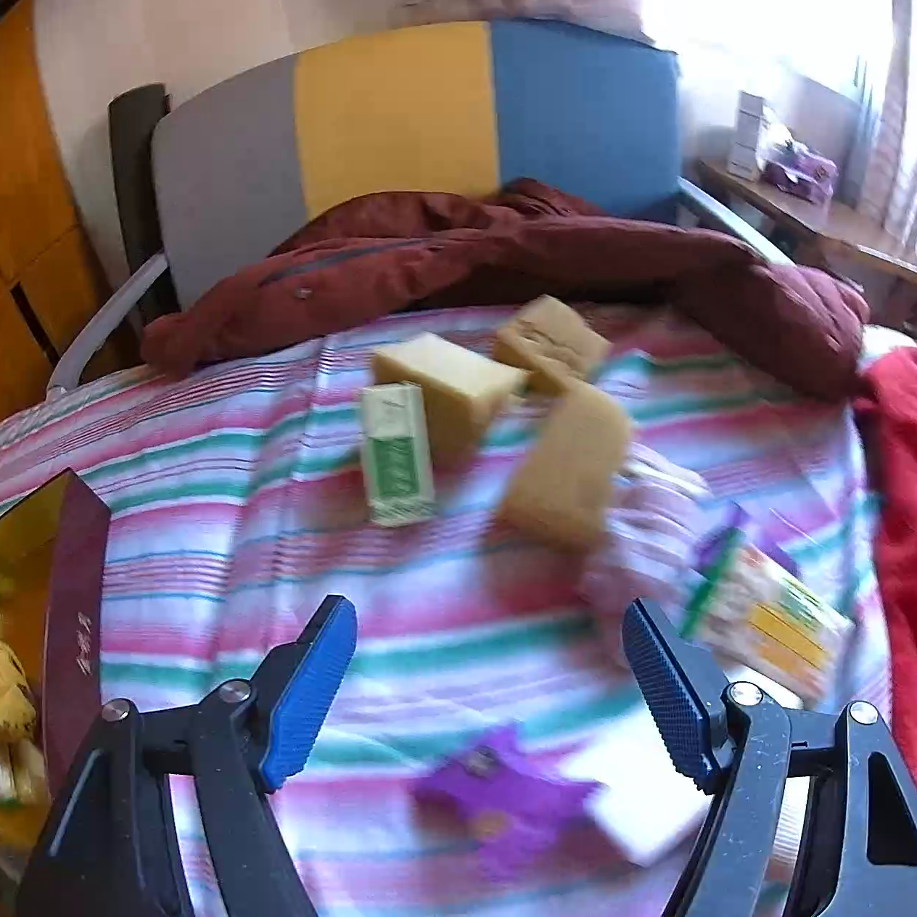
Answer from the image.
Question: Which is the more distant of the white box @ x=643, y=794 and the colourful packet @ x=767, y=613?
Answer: The colourful packet is further.

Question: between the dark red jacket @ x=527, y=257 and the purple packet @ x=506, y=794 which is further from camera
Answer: Probably the dark red jacket.

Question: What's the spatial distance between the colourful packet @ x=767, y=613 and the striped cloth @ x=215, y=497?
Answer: I get 33.5 centimetres.

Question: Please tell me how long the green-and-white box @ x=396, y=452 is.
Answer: I make the green-and-white box @ x=396, y=452 about 7.1 centimetres.

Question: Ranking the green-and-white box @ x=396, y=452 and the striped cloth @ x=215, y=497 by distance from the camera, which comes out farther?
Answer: The more distant is the striped cloth.

